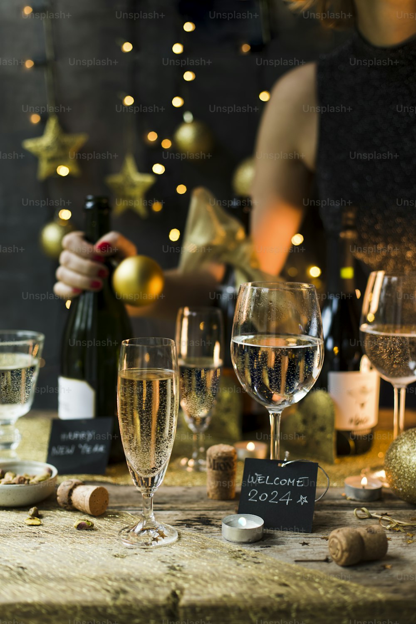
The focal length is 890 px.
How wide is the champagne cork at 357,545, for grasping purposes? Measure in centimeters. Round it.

About 3 centimeters.

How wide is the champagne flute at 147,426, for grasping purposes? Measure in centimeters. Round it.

About 5 centimeters.

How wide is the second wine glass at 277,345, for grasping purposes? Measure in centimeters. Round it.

About 8 centimeters.

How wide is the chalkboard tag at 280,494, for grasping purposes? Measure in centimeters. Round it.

About 7 centimeters.

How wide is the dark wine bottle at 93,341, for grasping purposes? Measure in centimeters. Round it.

About 8 centimeters.

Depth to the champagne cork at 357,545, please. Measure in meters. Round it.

About 0.71 meters.

